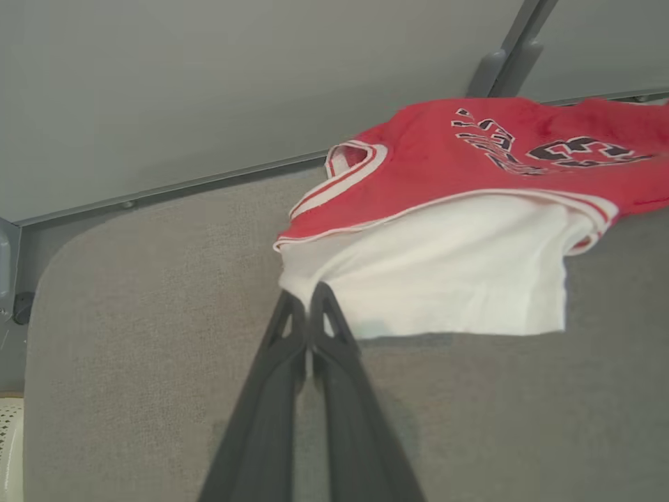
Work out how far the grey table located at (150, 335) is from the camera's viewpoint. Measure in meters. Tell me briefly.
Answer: The distance from the camera to the grey table located at (150, 335) is 0.267 m.
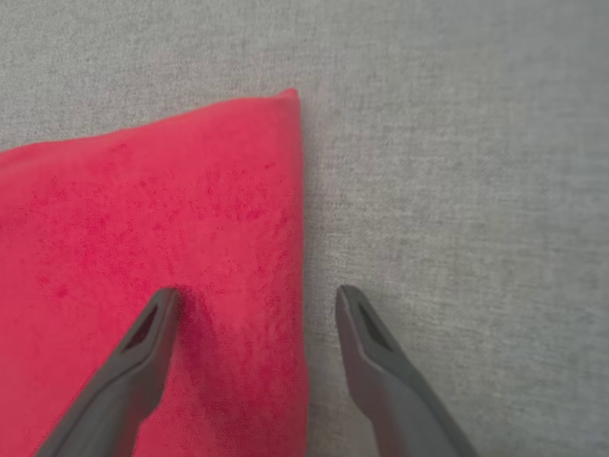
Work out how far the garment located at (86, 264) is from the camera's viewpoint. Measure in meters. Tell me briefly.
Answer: The distance from the camera to the garment located at (86, 264) is 0.130 m.
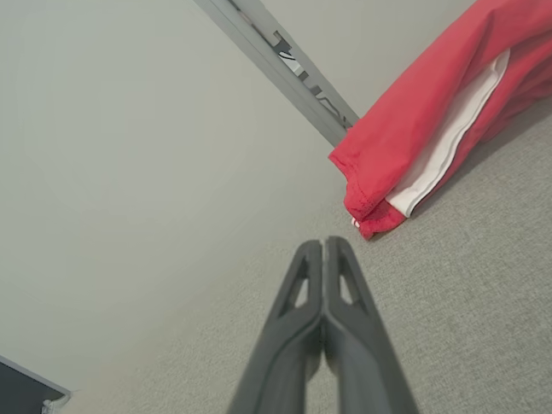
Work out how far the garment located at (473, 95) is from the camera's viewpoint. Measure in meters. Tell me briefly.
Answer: The distance from the camera to the garment located at (473, 95) is 0.276 m.
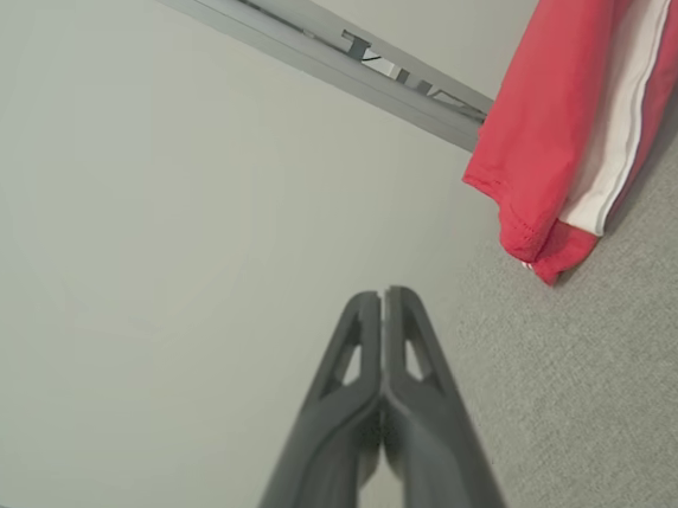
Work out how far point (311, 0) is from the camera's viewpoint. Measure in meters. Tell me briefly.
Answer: The distance from the camera to point (311, 0) is 0.647 m.
